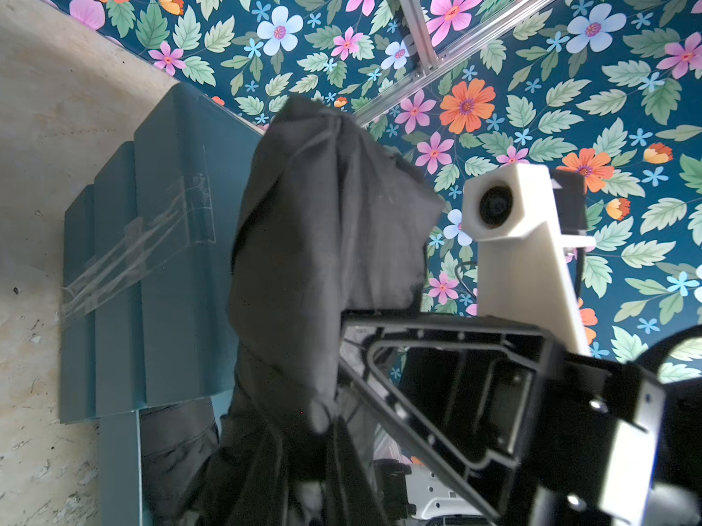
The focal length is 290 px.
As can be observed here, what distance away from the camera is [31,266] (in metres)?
0.246

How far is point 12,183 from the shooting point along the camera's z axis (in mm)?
251

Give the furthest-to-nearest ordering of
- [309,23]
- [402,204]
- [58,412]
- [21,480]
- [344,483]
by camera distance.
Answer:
1. [309,23]
2. [58,412]
3. [21,480]
4. [402,204]
5. [344,483]

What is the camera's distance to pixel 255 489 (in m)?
0.058

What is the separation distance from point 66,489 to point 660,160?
0.972 metres

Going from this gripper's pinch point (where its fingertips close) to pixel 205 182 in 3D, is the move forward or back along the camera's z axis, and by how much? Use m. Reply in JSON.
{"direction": "forward", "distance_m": 0.083}

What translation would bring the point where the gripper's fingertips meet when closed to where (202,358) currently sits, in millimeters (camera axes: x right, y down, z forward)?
(-67, -3, 55)

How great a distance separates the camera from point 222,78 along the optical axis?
1.876 feet

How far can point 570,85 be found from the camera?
26.43 inches

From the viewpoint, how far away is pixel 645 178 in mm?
629

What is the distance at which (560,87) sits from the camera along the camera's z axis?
67.8 cm

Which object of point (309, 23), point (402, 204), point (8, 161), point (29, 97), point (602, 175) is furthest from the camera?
point (602, 175)

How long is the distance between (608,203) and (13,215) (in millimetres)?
927

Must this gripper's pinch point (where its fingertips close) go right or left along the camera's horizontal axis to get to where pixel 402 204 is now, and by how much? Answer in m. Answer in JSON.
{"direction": "right", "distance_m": 0.030}

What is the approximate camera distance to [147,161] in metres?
0.189

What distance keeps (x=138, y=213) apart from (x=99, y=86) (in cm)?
34.4

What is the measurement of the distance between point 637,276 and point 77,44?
1.007m

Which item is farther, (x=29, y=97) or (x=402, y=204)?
(x=29, y=97)

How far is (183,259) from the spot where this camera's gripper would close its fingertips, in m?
0.120

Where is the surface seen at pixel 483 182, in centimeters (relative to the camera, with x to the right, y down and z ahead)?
(5.9, -3.4, 14.3)

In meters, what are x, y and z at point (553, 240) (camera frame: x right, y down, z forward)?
(0.083, -0.009, 0.136)

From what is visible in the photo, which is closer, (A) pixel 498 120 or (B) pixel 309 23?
(B) pixel 309 23

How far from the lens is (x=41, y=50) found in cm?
31.7

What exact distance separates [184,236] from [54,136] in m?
0.311

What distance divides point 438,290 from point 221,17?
714 mm

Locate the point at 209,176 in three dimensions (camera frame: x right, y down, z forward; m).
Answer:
(-0.093, -0.053, 0.182)

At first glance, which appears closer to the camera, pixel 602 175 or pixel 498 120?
pixel 602 175
